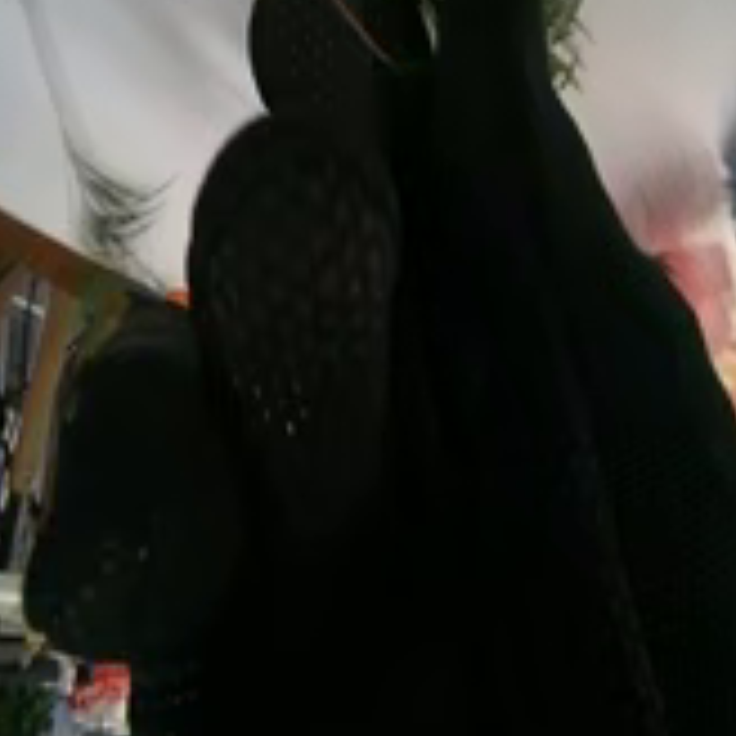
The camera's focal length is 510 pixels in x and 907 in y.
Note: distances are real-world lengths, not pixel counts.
The segment joining pixel [720, 177] and pixel [96, 177] has a length of 19.4 centimeters.
Straight-line distance, pixel [688, 267] to pixel [141, 177]: 17.5 centimeters.
Pixel [69, 15] sits 11.9 centimeters from the camera.
Pixel [154, 204] sits 16.1 centimeters from the camera.
